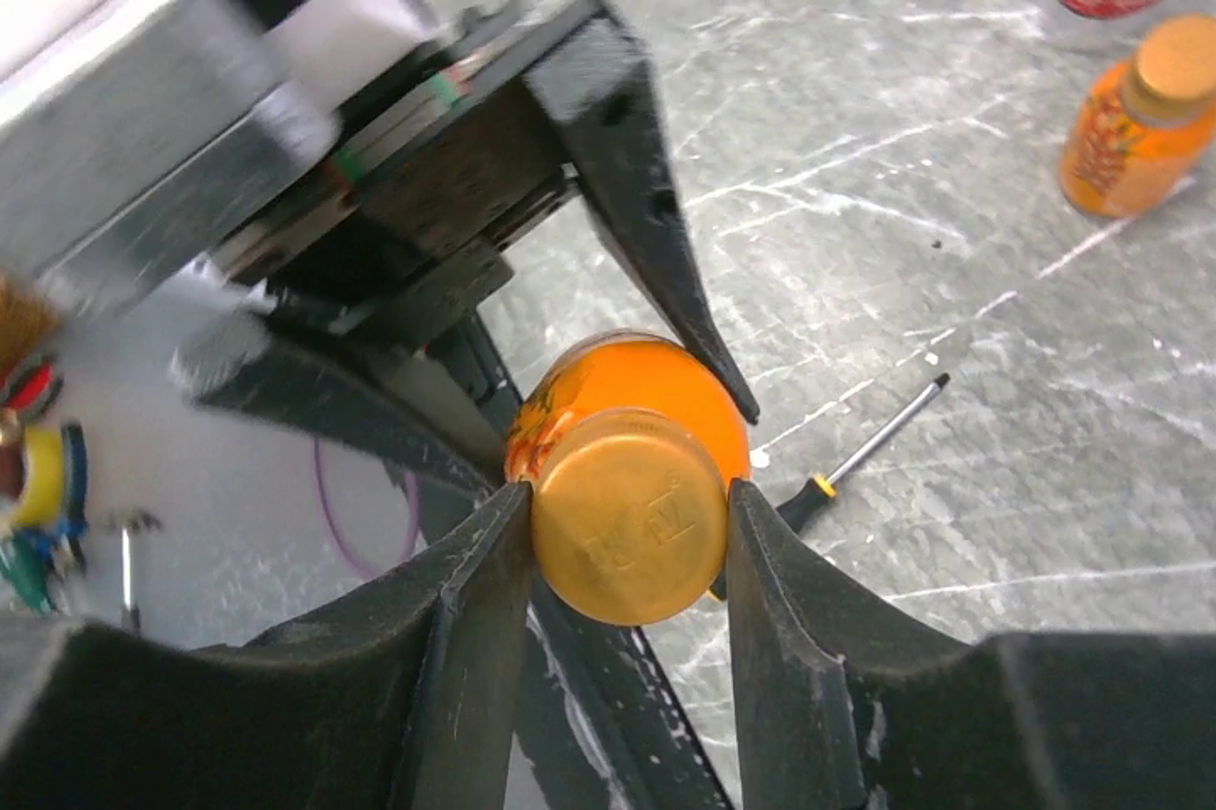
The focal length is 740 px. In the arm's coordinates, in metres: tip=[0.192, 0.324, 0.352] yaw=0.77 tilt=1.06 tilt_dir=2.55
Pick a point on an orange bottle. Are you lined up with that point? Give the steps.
Orange bottle: pixel (1154, 108)
Going straight down, the gripper lands at: (629, 493)
Offset right in the picture: about 0.164 m
Offset up in the picture: about 0.179 m
Picture right, in the arm's axes = (cos(yaw), sin(yaw)) = (cos(0.77), sin(0.77)) = (0.718, 0.696)
Picture up, in the arm's axes = (-sin(yaw), cos(yaw)) = (-0.696, 0.718)
Move = offset right * picture right + offset up * picture up = 0.164 * (0.718, 0.696) + 0.179 * (-0.696, 0.718) = (-0.007, 0.243) m
Goal = tip + move = (0.192, 0.324) + (-0.007, 0.243) = (0.185, 0.567) m
Distance to move = sqrt((-0.007)^2 + 0.243^2) = 0.243 m
Lined up (within 0.02 m)? 0.243 >= 0.02, so no
